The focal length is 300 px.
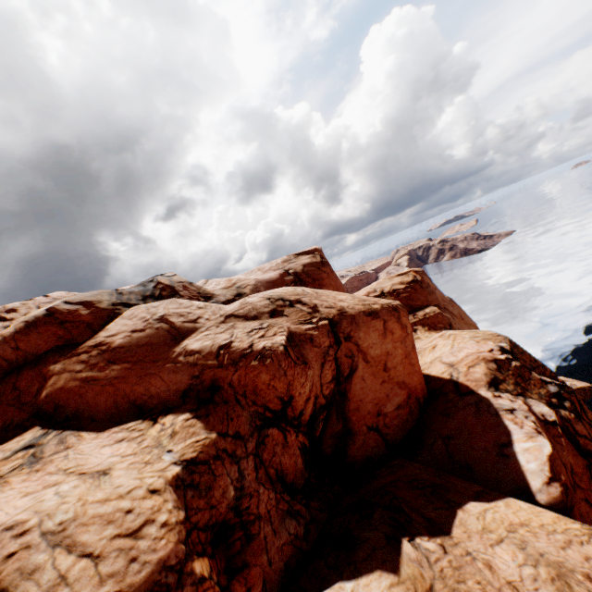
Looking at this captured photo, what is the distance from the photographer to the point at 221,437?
509 inches

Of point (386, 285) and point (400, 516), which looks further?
point (386, 285)

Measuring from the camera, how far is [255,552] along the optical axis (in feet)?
35.4

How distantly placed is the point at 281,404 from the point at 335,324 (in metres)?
6.47

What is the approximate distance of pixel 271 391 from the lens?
571 inches

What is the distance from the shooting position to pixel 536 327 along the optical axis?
51500mm

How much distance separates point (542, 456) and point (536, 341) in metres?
42.4

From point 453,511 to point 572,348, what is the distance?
4509 centimetres

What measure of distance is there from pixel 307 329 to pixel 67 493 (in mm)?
11924

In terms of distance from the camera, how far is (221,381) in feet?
48.8

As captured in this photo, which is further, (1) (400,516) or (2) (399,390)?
(2) (399,390)

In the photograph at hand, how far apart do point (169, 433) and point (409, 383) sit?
15580 millimetres

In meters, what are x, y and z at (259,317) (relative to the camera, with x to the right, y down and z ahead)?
(-2.29, 1.36, 18.53)

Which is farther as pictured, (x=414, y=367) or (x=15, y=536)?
(x=414, y=367)

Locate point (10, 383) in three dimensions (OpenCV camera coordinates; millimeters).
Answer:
(-14107, 4321, 14633)

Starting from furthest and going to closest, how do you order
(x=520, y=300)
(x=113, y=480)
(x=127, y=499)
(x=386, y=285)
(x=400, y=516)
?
(x=520, y=300)
(x=386, y=285)
(x=400, y=516)
(x=113, y=480)
(x=127, y=499)

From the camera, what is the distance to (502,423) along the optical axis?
56.3 feet

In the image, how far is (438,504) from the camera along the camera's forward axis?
41.3ft

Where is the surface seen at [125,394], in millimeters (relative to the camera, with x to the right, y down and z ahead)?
(-8288, 4784, 14375)

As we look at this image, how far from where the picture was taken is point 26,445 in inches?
476

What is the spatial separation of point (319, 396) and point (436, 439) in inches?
351

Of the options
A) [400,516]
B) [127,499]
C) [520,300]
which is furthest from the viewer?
[520,300]

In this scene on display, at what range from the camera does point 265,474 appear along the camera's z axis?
42.4ft
